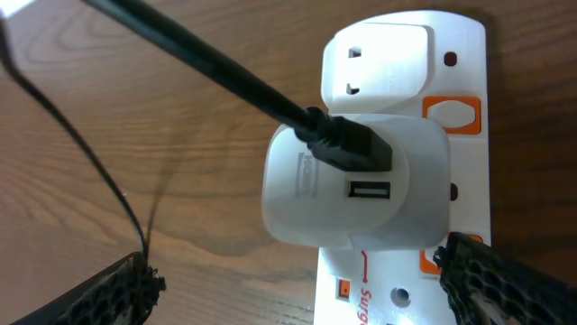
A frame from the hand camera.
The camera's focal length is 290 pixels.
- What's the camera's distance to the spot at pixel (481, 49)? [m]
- The depth is 0.124 metres.
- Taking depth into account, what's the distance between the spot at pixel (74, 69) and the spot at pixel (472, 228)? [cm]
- About 42.8 centimetres, straight-line.
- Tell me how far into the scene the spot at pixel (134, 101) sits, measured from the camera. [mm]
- I'd say 273 millimetres.
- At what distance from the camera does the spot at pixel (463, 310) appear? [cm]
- Around 8.4 centimetres.
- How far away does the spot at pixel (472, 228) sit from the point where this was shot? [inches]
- Maybe 4.4 inches.
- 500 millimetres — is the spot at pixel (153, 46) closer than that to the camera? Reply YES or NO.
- YES
